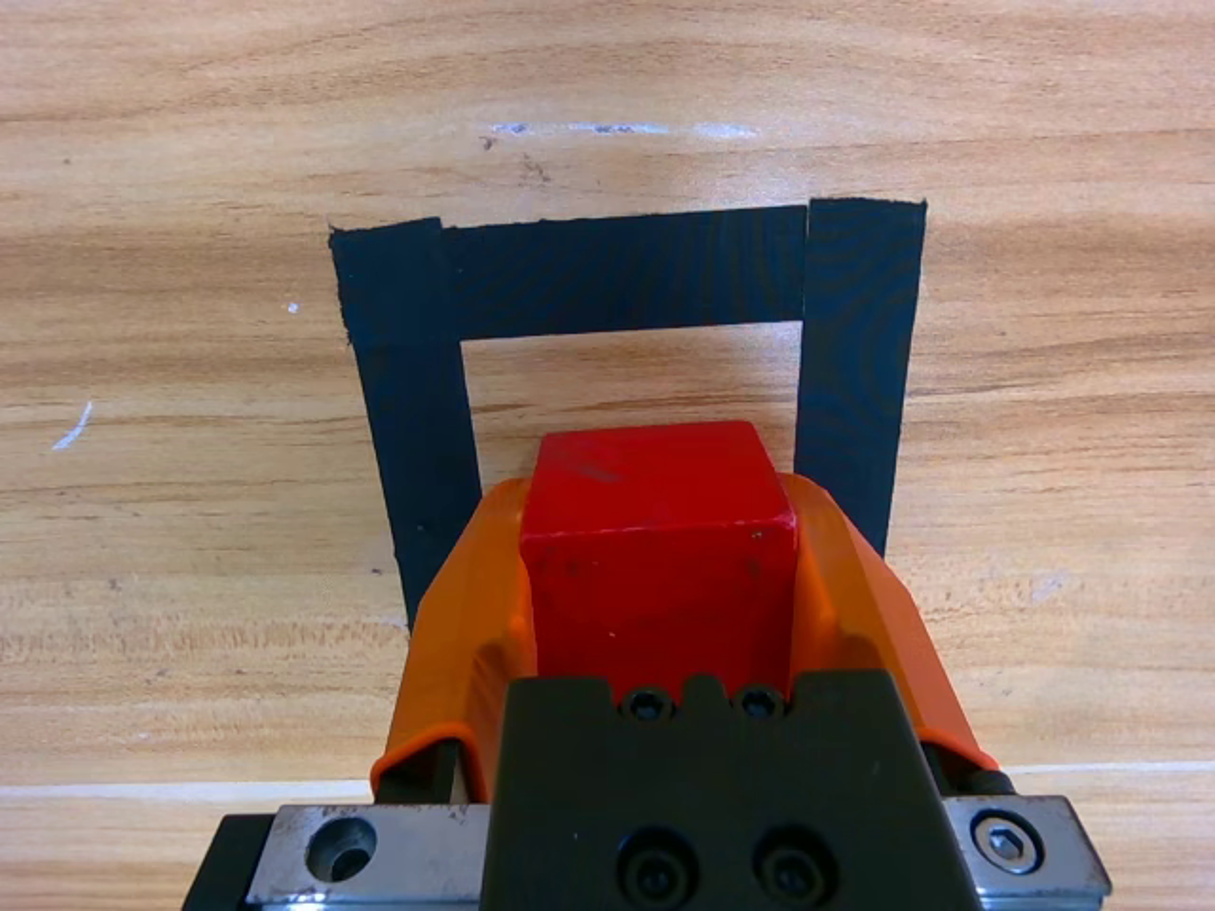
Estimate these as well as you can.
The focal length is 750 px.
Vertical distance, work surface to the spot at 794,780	8.3 cm
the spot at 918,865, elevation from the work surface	9.2 cm
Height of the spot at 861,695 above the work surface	7.3 cm
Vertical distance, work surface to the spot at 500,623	5.3 cm
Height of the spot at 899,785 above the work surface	8.4 cm
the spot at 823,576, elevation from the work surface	4.4 cm
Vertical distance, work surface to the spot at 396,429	0.0 cm
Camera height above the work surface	13.4 cm
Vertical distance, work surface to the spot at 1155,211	0.0 cm
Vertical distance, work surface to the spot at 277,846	8.3 cm
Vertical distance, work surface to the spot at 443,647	5.6 cm
